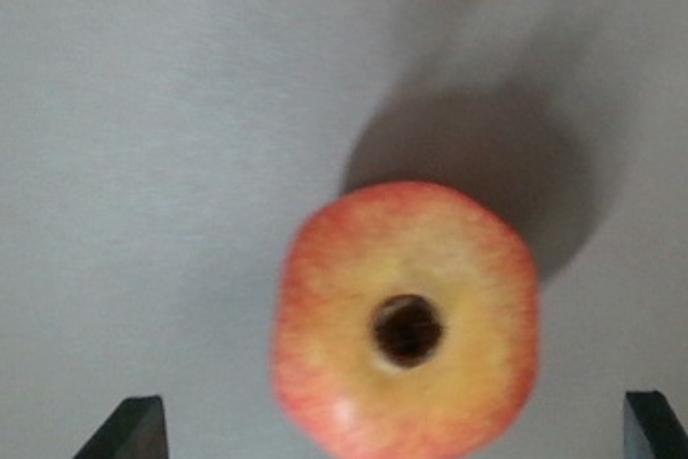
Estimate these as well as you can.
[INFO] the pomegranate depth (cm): 19.1
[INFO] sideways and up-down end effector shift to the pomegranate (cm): 0.0 to the right, then 0.8 up
